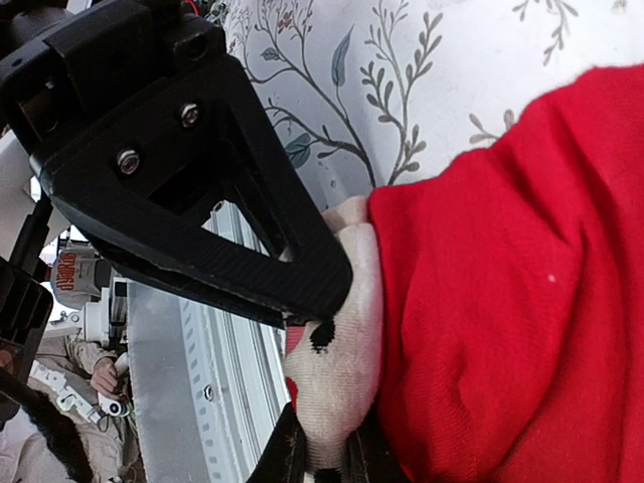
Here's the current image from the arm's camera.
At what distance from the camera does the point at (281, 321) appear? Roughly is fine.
Around 0.09 m.
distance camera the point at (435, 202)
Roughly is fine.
About 0.08 m from the camera.
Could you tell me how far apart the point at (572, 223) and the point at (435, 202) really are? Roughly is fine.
I'd say 0.03 m.
